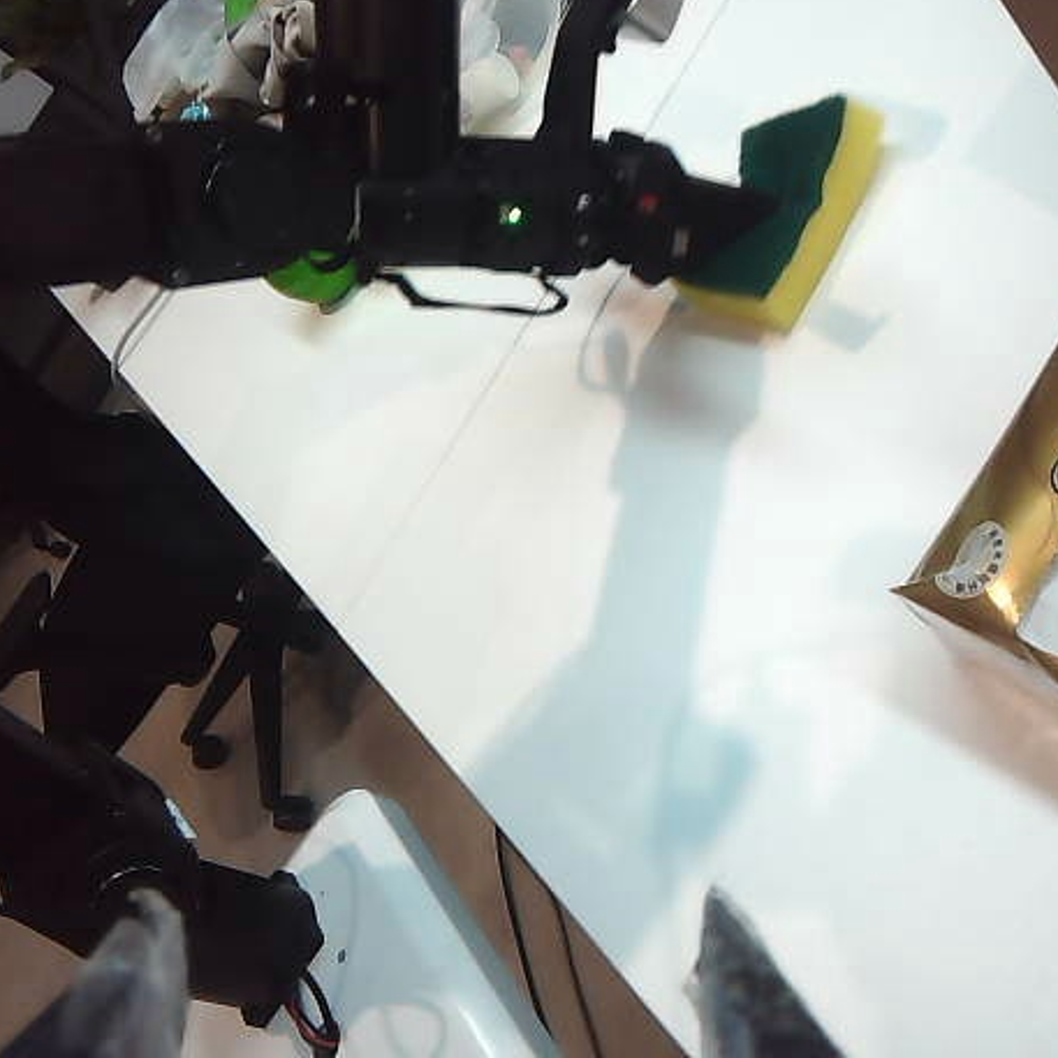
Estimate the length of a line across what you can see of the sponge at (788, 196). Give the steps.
Real size ~ 10.6 cm
Opposite edges: (736, 315), (834, 95)
Apparent size = sqrt((834 - 736)**2 + (315 - 95)**2) = 241 px
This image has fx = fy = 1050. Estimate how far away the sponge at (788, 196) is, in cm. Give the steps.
Distance = focal length * real size / apparent size = 1050 * 10.6 / 241 = 46.2 cm
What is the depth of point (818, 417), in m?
0.446
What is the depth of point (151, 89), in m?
1.293
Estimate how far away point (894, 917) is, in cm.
33.6
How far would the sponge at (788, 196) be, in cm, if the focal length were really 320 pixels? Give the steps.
Distance = focal length * real size / apparent size = 320 * 10.6 / 241 = 14.1 cm
